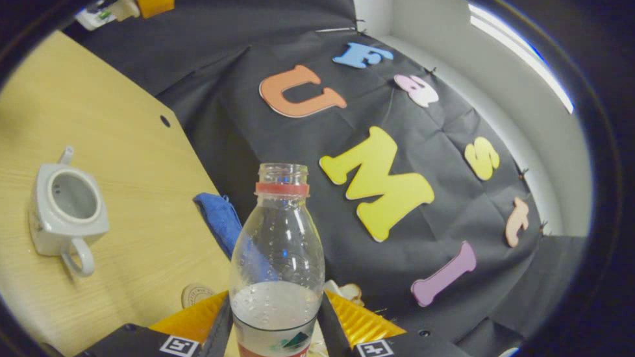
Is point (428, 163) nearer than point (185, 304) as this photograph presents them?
No

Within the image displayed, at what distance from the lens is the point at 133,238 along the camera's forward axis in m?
0.162

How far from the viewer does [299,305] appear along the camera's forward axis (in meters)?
0.091

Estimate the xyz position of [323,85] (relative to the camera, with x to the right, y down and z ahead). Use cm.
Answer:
(4.6, -48.2, 86.5)

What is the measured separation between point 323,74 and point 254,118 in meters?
0.442

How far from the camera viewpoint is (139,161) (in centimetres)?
28.7

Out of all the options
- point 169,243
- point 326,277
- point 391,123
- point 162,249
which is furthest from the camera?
point 391,123

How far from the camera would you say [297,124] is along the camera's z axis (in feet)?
2.463

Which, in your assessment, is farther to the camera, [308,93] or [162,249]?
[308,93]

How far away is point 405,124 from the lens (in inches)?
31.49

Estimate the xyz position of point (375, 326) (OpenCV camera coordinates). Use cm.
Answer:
(3.5, 8.2, 7.8)

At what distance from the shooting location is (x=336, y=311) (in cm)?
9.7

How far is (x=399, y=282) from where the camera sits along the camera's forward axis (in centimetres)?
55.1

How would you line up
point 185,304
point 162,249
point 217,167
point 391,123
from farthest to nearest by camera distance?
point 391,123, point 217,167, point 162,249, point 185,304

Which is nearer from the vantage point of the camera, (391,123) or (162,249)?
(162,249)

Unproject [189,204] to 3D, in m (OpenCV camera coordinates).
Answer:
(-0.260, 0.055, 0.367)

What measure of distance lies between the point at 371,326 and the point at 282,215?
0.084 meters

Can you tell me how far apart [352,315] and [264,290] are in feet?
0.171

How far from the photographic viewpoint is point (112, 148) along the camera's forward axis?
0.224 metres

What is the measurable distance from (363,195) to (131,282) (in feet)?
2.091

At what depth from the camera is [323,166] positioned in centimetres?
68.9

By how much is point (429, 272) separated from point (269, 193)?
2.246 ft

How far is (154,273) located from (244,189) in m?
0.512
